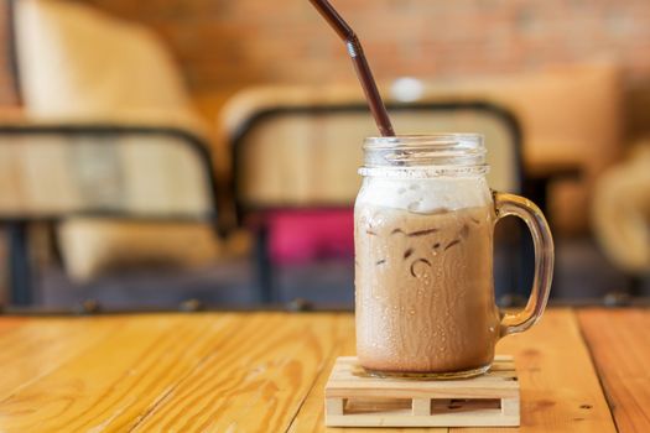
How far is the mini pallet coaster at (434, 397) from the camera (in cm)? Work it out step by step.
Opposite edges: (324, 393), (519, 393)
Physical span ≈ 10.4 cm
Span in the image = 519 − 324 = 195 px
Focal length ≈ 1480 px
Distance from the camera = focal length × physical span / span in the image = 1480 × 10.4 / 195 = 78.9 cm
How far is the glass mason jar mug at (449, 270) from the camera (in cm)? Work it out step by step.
Opposite edges: (454, 133), (454, 378)
Physical span ≈ 13.2 cm
Span in the image = 378 − 133 = 245 px
Distance from the camera = focal length × physical span / span in the image = 1480 × 13.2 / 245 = 79.7 cm
